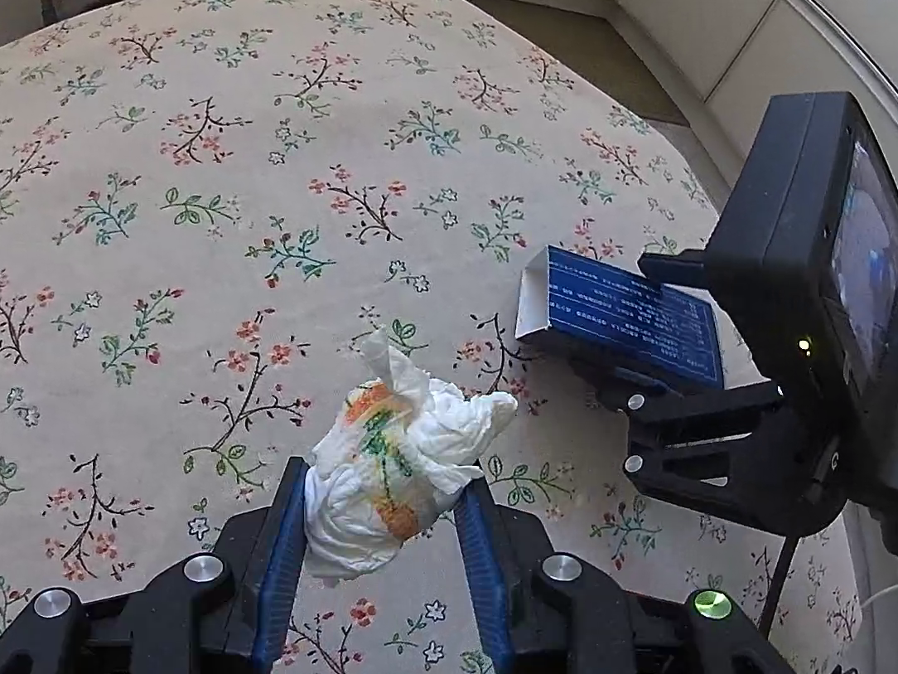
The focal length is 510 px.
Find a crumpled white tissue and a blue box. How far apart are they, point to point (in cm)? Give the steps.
Crumpled white tissue: at (399, 469), depth ≈ 10.4 cm
Blue box: at (625, 321), depth ≈ 21.5 cm
Difference across the image ≈ 11.3 cm
Depth difference = 21.5 - 10.4 = 11.1 cm
Straight-line distance = sqrt(difference across the image^2 + depth difference^2) = sqrt(11.3^2 + 11.1^2) = 15.8 cm
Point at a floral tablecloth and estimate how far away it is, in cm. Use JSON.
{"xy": [137, 204], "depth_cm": 24.5}
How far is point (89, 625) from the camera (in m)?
0.063
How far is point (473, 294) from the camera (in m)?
0.256
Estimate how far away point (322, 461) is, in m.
0.109
